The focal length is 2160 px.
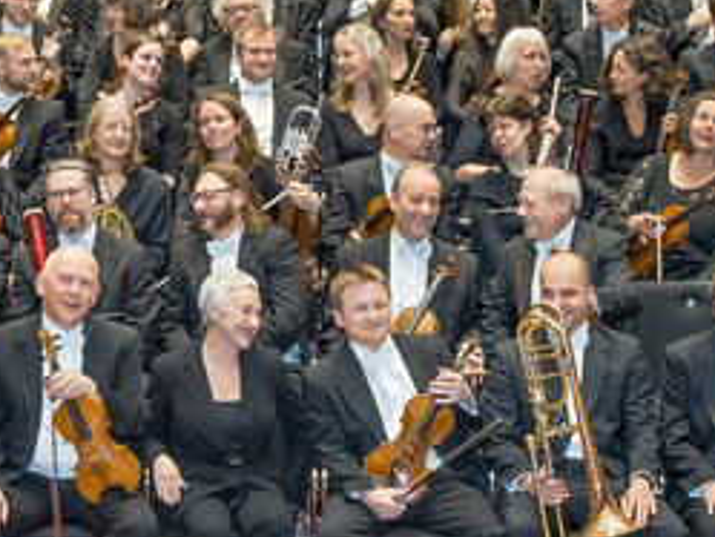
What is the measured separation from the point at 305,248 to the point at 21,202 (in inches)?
30.8

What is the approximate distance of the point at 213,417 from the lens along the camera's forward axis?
502cm

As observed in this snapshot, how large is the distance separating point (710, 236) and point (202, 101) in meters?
1.40

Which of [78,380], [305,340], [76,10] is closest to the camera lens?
[78,380]

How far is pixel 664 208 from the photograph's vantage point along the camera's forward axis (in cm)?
585

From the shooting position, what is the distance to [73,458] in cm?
504

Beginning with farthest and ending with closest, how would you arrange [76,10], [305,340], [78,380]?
1. [76,10]
2. [305,340]
3. [78,380]

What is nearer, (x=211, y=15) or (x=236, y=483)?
(x=236, y=483)

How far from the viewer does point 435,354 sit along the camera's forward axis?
5185mm

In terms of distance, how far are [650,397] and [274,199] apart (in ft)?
4.19

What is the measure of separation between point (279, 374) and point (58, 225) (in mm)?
759

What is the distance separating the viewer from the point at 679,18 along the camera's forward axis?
7.04m

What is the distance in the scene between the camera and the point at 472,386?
517 cm

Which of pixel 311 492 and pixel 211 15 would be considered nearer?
pixel 311 492

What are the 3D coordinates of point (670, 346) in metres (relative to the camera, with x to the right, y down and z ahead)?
(0.74, 0.18, 5.18)

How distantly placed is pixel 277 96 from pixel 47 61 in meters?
0.74

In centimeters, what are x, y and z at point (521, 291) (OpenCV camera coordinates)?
(40, 6, 542)

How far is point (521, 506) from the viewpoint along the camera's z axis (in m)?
4.93

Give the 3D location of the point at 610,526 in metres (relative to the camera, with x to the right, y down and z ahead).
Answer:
(0.56, 0.57, 4.82)

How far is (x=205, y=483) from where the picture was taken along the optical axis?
199 inches

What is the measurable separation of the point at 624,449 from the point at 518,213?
75 centimetres

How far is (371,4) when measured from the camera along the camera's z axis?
6554 millimetres

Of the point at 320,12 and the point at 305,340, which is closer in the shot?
the point at 305,340
